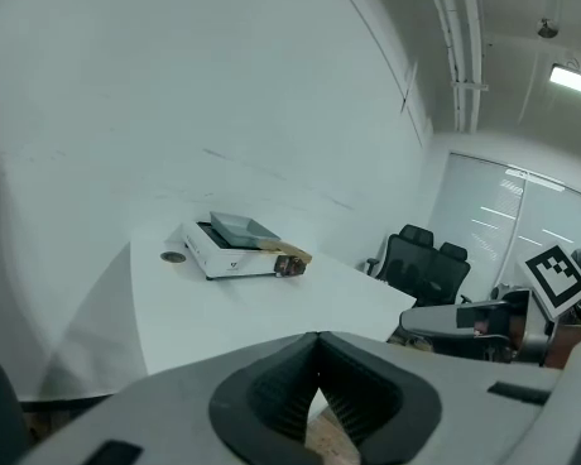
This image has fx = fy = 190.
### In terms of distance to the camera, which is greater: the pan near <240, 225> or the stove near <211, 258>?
pan

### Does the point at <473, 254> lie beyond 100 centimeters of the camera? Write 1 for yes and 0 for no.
1

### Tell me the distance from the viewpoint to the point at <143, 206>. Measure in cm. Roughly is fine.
51

